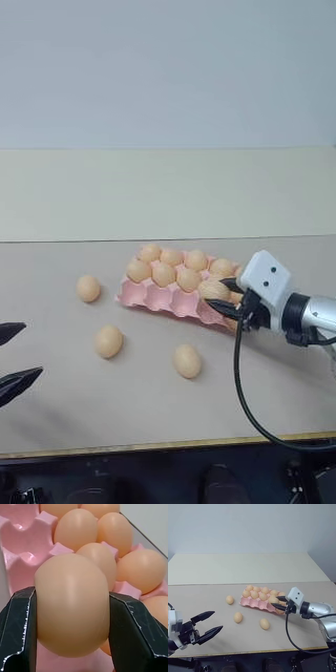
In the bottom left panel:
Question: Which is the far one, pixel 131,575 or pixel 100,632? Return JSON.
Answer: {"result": "pixel 131,575"}

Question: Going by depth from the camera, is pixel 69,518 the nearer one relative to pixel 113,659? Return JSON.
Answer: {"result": false}

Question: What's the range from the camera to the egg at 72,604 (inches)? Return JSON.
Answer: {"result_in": 3.3}

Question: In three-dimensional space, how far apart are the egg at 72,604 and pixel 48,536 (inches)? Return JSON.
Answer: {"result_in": 5.3}

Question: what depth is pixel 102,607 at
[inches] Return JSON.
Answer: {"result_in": 3.5}

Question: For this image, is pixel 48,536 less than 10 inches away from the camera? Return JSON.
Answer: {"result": true}

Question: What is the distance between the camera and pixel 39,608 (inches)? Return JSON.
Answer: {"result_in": 3.4}

